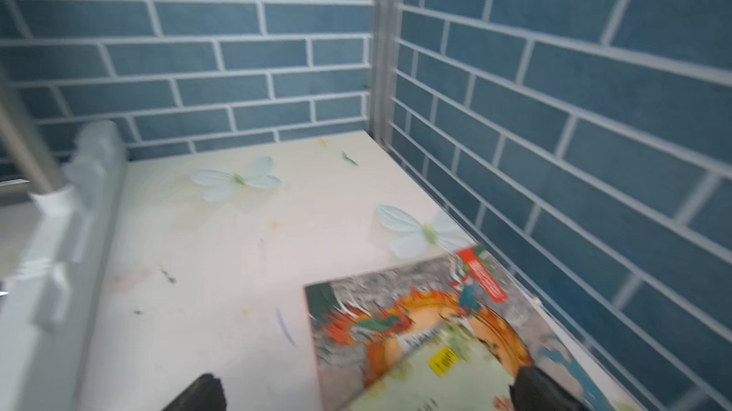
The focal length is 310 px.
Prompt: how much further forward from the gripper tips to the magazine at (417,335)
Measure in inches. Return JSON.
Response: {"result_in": 4.1}

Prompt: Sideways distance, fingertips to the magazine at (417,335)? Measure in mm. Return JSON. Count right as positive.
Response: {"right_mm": 41}

